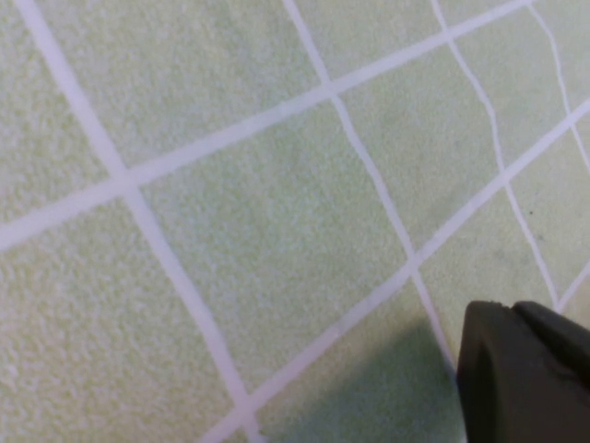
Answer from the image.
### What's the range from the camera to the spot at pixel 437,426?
approx. 11.2 cm

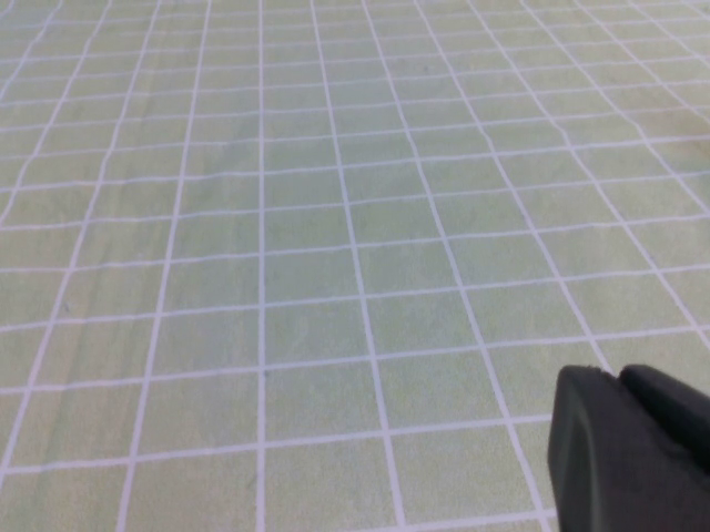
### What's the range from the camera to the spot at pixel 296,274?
approx. 35.1 cm

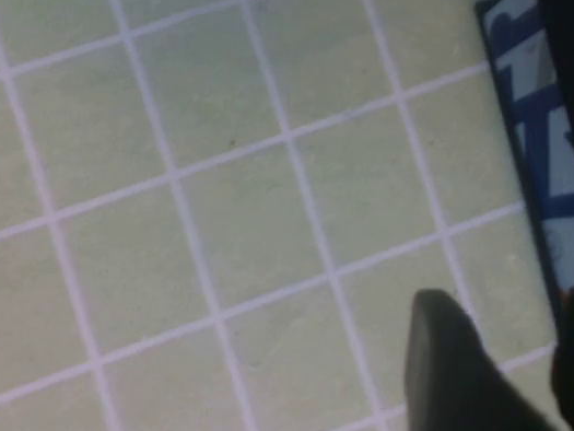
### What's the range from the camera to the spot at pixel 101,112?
approx. 22.0 cm

